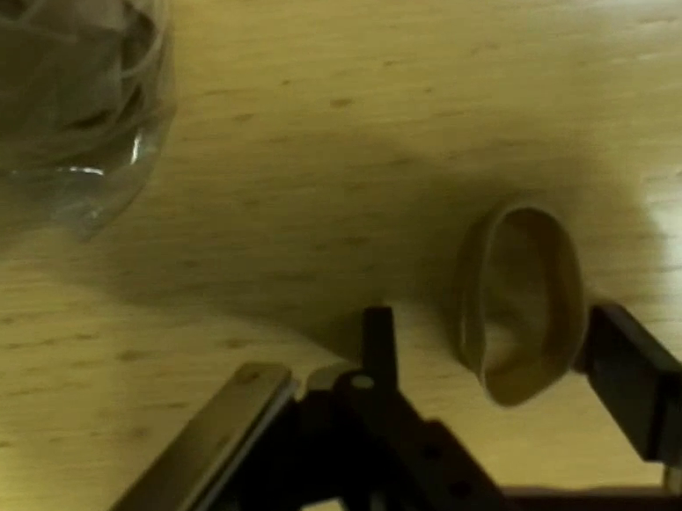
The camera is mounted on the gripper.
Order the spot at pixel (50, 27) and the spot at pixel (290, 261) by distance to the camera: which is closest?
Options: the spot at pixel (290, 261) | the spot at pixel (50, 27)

the spot at pixel (50, 27)

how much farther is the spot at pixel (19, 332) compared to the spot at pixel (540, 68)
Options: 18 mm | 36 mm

36 mm

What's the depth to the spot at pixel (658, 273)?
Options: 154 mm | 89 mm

154 mm

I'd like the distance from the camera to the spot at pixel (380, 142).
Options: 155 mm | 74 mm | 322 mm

155 mm

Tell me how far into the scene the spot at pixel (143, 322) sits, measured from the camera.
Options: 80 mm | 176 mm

176 mm

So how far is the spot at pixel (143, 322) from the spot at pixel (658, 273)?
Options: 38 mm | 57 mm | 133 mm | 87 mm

133 mm

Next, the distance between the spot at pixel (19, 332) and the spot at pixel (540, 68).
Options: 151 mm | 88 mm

151 mm

